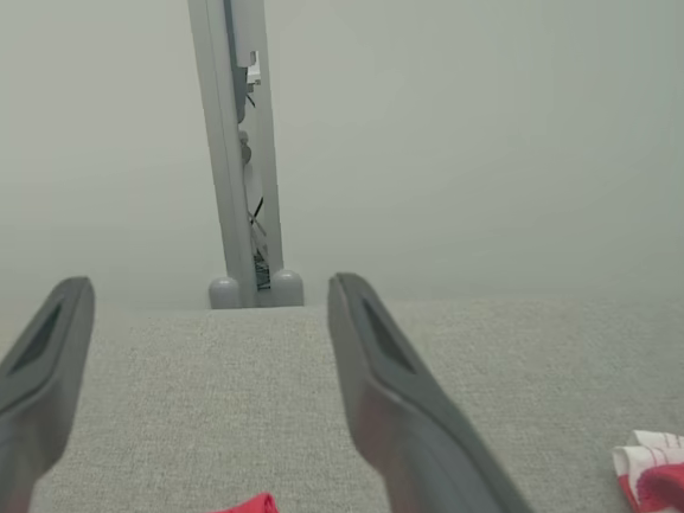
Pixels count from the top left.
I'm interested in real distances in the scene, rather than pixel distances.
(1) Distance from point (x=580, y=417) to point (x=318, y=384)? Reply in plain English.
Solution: The segment joining point (x=318, y=384) and point (x=580, y=417) has a length of 12.7cm.
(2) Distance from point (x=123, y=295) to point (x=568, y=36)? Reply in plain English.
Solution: The segment joining point (x=568, y=36) and point (x=123, y=295) has a length of 56.0cm.
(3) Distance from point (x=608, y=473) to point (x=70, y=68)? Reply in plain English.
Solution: The segment joining point (x=70, y=68) and point (x=608, y=473) has a length of 58.0cm.
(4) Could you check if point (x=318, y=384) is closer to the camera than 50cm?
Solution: Yes.
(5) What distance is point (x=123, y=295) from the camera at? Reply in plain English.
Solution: The camera is separated from point (x=123, y=295) by 69.4cm.
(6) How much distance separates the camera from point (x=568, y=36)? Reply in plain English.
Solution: The distance between the lens and point (x=568, y=36) is 62.3cm.
